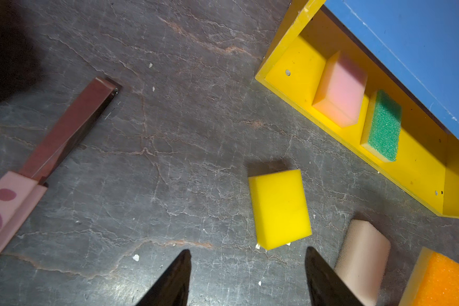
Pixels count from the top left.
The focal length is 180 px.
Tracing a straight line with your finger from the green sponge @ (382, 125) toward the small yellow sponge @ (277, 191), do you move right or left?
left

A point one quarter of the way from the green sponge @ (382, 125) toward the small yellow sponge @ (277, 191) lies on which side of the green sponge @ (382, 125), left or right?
left

